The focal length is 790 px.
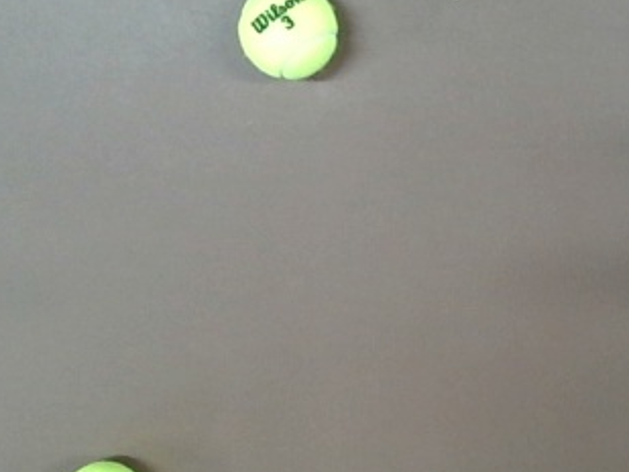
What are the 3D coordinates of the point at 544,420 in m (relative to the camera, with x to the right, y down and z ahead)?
(0.193, 0.154, 0.639)

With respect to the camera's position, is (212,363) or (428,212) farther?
(212,363)

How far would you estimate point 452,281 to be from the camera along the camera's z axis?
626mm

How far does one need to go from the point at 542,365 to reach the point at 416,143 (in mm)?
209

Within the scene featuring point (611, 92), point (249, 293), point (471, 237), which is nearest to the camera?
point (611, 92)

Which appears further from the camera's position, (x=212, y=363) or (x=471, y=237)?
(x=212, y=363)

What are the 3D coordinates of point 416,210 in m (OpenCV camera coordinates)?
(0.081, -0.020, 0.618)

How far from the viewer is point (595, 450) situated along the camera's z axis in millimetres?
638

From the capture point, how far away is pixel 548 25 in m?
0.570

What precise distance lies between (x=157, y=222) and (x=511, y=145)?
0.289 m

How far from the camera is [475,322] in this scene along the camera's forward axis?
63.0cm

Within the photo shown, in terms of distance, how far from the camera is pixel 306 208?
63.3cm

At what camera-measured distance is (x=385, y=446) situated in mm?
669

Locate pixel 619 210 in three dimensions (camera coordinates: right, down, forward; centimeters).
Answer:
(23.8, -2.0, 59.0)

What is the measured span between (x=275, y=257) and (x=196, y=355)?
0.364 ft

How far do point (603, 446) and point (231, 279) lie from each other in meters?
0.340

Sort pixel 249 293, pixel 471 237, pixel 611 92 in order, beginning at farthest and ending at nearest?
pixel 249 293 > pixel 471 237 > pixel 611 92

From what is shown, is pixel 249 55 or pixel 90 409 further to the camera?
pixel 90 409

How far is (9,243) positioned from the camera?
2.241 ft

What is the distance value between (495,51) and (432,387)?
10.86 inches

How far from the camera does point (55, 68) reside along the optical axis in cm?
64.2

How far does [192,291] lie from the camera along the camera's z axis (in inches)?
26.23

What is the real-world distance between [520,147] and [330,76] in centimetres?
15.5
